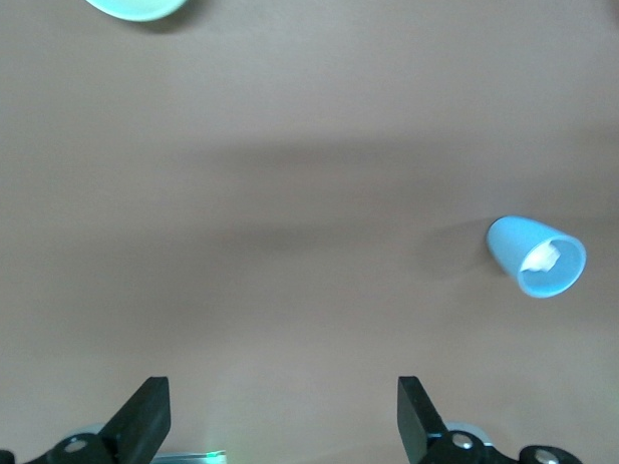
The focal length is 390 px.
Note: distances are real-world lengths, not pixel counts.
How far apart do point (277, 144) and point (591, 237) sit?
1.513 ft

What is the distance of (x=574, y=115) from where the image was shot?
0.482 m

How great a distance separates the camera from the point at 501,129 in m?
0.483

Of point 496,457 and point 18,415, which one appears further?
point 18,415

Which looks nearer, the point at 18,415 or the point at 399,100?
the point at 399,100

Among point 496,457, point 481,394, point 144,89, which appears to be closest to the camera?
point 496,457

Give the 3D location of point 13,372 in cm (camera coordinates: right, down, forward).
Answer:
(-43.7, 20.8, 56.6)

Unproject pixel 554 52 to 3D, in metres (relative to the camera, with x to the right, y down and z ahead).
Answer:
(0.285, -0.209, 0.452)

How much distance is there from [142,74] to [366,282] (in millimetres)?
381

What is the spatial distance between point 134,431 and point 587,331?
710 millimetres

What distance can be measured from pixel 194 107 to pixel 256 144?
81mm

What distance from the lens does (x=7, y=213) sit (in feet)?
1.568

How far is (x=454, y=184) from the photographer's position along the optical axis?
1.659ft

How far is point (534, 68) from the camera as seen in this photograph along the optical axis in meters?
0.458

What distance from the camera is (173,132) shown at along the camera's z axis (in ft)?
1.498

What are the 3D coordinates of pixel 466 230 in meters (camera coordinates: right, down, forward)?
(0.215, -0.001, 0.532)

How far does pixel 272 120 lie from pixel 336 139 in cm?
8.0

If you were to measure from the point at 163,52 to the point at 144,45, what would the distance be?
20 millimetres

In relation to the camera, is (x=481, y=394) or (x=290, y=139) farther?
(x=481, y=394)

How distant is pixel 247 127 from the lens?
460 mm

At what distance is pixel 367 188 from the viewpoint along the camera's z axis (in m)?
0.500

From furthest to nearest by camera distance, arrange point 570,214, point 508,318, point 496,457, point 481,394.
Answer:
point 481,394, point 508,318, point 570,214, point 496,457

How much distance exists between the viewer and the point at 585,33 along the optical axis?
447 millimetres
